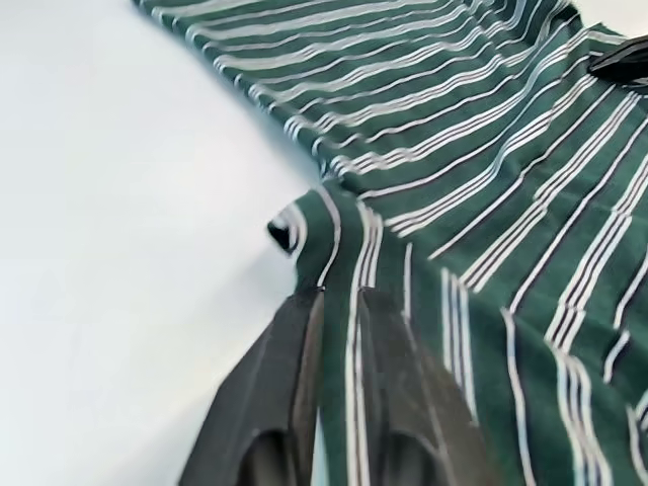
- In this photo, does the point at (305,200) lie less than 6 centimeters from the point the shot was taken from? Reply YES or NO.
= NO
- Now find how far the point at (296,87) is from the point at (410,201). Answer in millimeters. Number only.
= 112
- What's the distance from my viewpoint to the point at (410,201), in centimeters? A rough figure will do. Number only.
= 16
